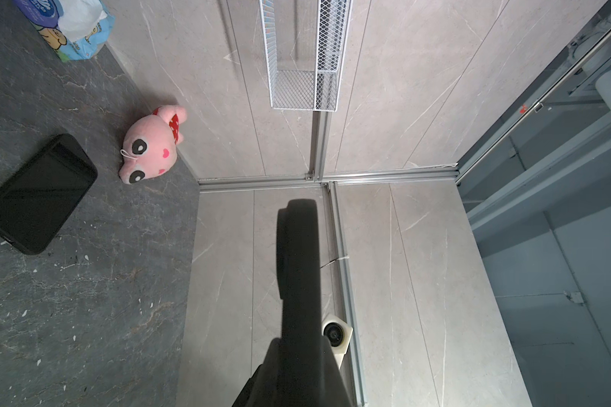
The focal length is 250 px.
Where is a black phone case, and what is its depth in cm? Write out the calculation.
Pixel: (64, 138)
Endpoints: (2, 237), (86, 155)
Size in pixels = sqrt((86 - 2)^2 + (237 - 155)^2) = 117 px
Physical size: about 14.7 cm
Distance from the camera = focal length * physical size / size in pixels = 250 * 14.7 / 117 = 31.4 cm
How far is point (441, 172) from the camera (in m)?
0.946
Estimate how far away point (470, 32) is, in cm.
51.0
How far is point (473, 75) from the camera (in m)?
0.602
